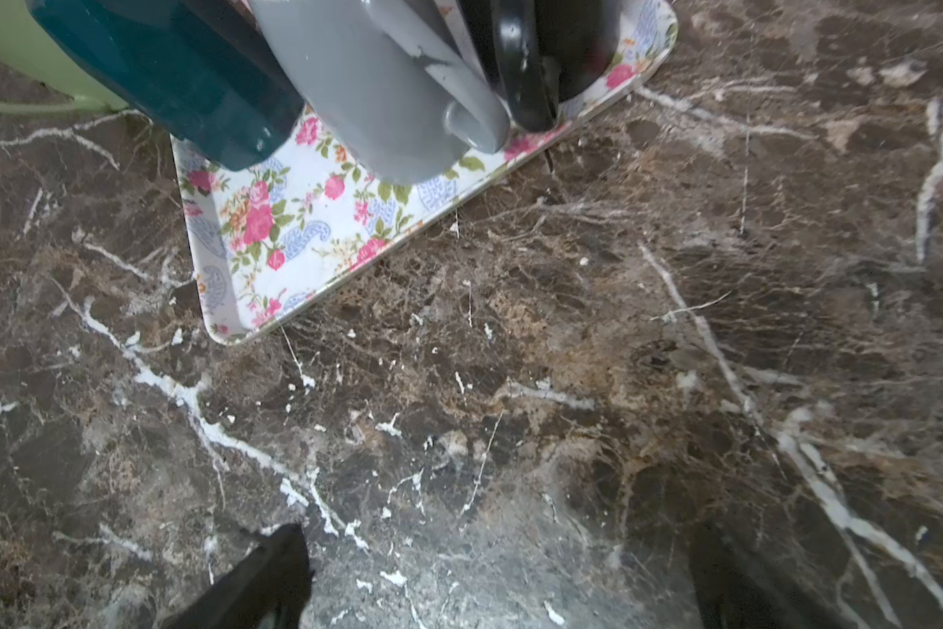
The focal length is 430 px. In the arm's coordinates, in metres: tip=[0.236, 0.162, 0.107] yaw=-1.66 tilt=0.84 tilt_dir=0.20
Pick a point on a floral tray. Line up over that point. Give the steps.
Floral tray: pixel (296, 220)
Going straight down, the gripper lands at: (567, 498)
Error right in the image ≈ -0.158 m
Error up in the image ≈ 0.144 m
Image right, in the arm's axes = (cos(yaw), sin(yaw)) = (cos(-1.66), sin(-1.66)) = (-0.089, -0.996)
Image up, in the arm's axes = (-sin(yaw), cos(yaw)) = (0.996, -0.089)
Move = error right · image right + error up · image up = -0.158 · (-0.089, -0.996) + 0.144 · (0.996, -0.089) = (0.157, 0.145) m
Goal = tip + move = (0.236, 0.162) + (0.157, 0.145) = (0.393, 0.307) m
Length of the move = √(0.157² + 0.145²) = 0.214 m
Already lined up (within 0.02 m)? 0.214 ≥ 0.02, so no
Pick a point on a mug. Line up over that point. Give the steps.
Mug: pixel (344, 7)
Going straight down, the gripper lands at: (567, 498)
Error right in the image ≈ -0.060 m
Error up in the image ≈ 0.165 m
Image right, in the arm's axes = (cos(yaw), sin(yaw)) = (cos(-1.66), sin(-1.66)) = (-0.089, -0.996)
Image up, in the arm's axes = (-sin(yaw), cos(yaw)) = (0.996, -0.089)
Move = error right · image right + error up · image up = -0.060 · (-0.089, -0.996) + 0.165 · (0.996, -0.089) = (0.170, 0.045) m
Goal = tip + move = (0.236, 0.162) + (0.170, 0.045) = (0.406, 0.207) m
Length of the move = √(0.170² + 0.045²) = 0.176 m
Already lined up (within 0.02 m)? 0.176 ≥ 0.02, so no
